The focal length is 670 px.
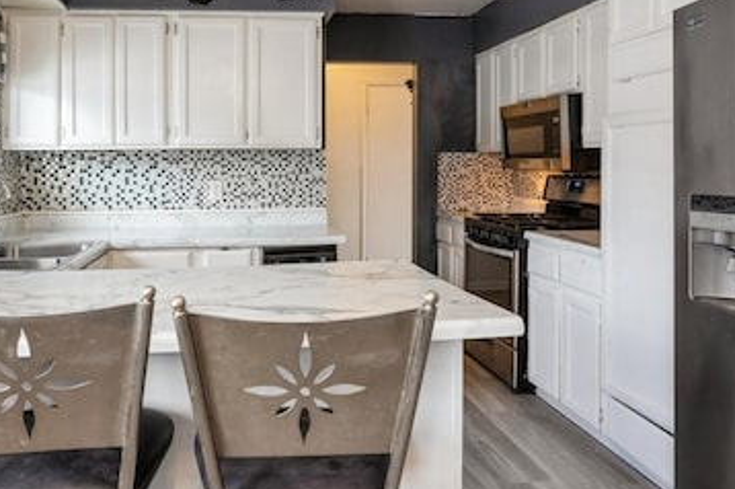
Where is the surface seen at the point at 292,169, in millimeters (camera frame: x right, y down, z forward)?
(-503, -500, 4378)

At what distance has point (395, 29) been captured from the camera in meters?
5.20

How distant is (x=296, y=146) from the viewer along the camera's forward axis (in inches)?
158

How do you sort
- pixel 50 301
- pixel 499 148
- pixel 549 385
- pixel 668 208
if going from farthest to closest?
1. pixel 499 148
2. pixel 549 385
3. pixel 668 208
4. pixel 50 301

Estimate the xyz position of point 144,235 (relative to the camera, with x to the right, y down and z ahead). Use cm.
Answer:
(-136, -6, 397)

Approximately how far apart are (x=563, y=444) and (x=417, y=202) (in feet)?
7.89

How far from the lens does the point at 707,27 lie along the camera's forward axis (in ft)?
6.77

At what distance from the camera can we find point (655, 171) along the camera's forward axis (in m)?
2.80

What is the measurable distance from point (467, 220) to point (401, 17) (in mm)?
1789

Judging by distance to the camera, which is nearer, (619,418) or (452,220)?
(619,418)

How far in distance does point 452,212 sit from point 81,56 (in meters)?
2.95

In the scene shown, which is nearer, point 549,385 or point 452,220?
point 549,385

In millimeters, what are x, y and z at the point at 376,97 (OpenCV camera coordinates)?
(67, -1268, 5716)

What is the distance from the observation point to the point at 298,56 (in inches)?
155

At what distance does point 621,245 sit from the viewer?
3.04 meters

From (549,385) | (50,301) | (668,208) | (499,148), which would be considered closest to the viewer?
(50,301)

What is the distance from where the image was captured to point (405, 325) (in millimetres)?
1181

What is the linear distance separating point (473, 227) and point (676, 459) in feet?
7.40

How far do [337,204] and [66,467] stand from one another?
15.0ft

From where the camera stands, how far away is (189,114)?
384 cm

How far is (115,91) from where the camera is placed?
147 inches

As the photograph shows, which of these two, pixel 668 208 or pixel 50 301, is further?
pixel 668 208

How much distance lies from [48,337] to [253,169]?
3.33 meters
